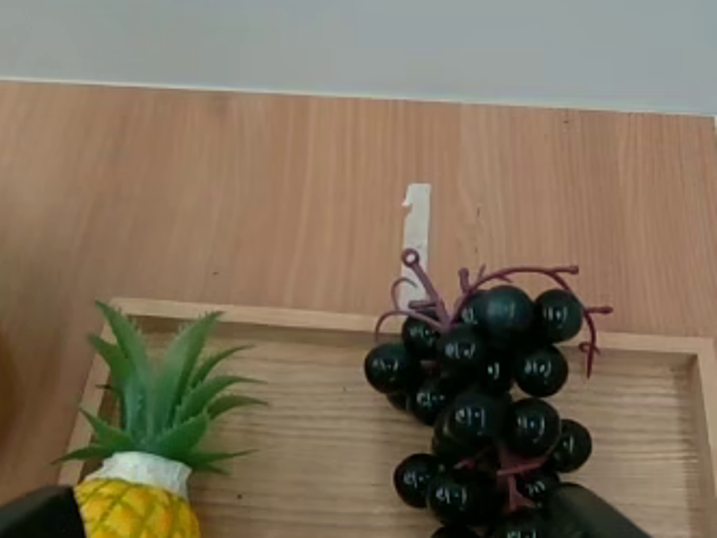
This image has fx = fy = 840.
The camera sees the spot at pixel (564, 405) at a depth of 34.8 centimetres.
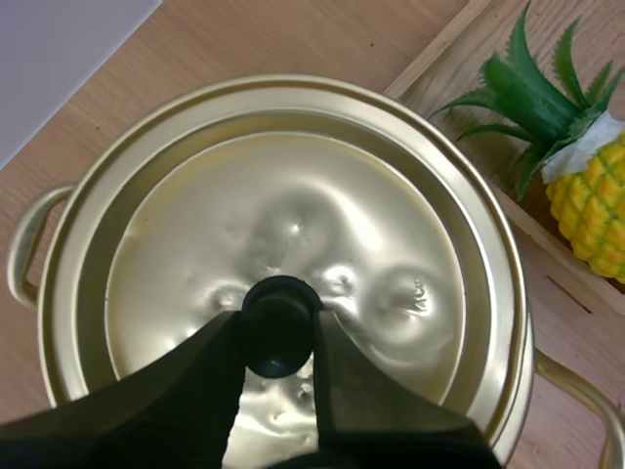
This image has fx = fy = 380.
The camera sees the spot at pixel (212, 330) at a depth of 10.5 centimetres.
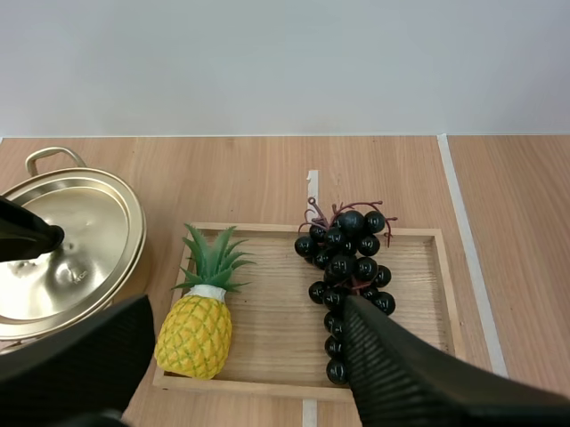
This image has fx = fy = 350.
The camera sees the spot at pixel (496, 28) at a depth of 31.9 centimetres.
